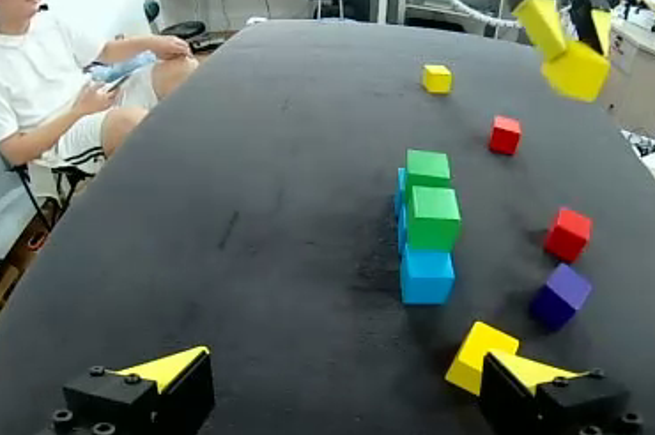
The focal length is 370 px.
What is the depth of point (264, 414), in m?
0.191
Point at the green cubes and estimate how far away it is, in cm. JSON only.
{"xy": [434, 218], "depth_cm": 22.4}
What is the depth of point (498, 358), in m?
0.094
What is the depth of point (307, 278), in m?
0.263
